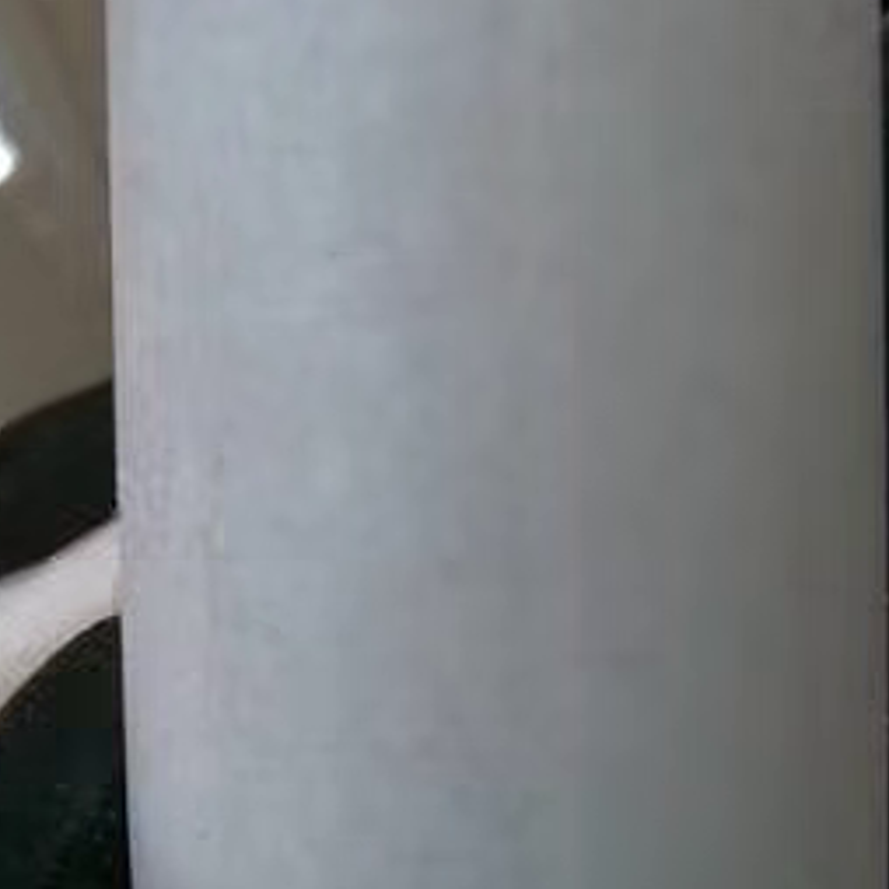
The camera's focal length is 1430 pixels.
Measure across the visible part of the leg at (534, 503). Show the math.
Physical span ≈ 3.5 cm
Edges: (122, 508), (885, 499)
Apparent span = √((885 − 122)² + (508 − 499)²) = 763 px
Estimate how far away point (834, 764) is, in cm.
6.2
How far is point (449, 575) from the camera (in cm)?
5.7
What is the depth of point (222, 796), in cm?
6.2
